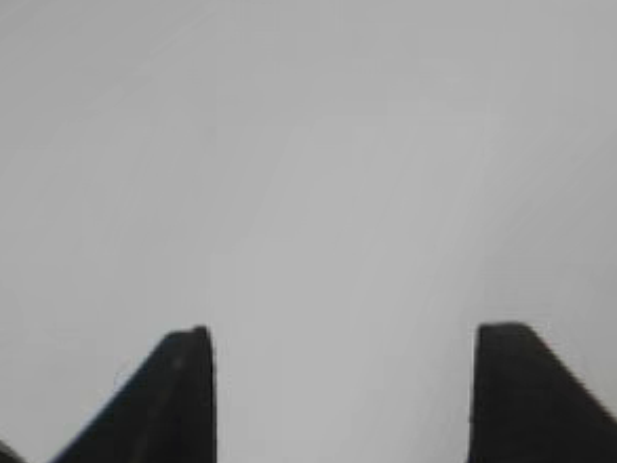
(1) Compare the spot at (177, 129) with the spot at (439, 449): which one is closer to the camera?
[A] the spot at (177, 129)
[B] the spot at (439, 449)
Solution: [B]
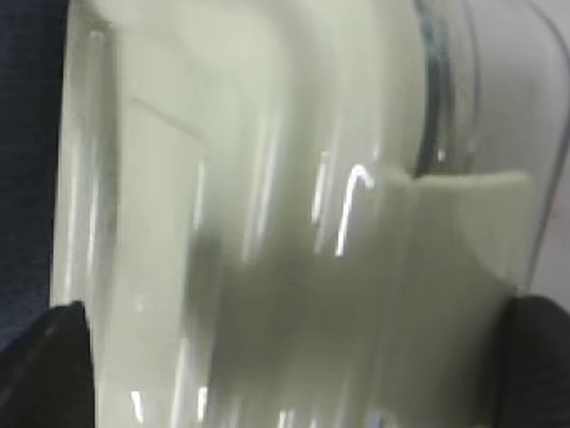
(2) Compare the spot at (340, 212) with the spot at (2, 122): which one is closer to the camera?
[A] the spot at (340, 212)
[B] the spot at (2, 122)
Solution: [A]
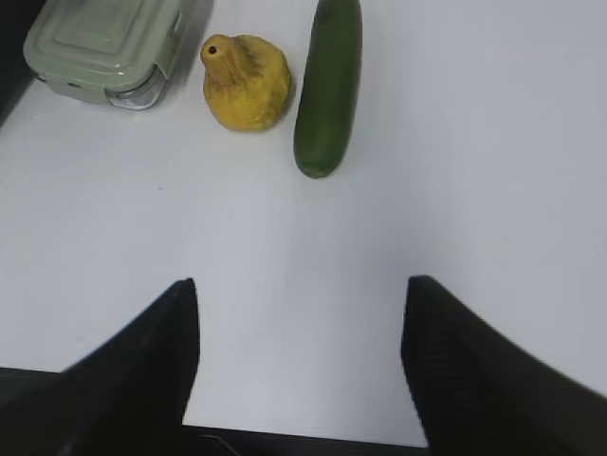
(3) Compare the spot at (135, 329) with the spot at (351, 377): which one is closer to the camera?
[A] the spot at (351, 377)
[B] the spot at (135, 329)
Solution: [B]
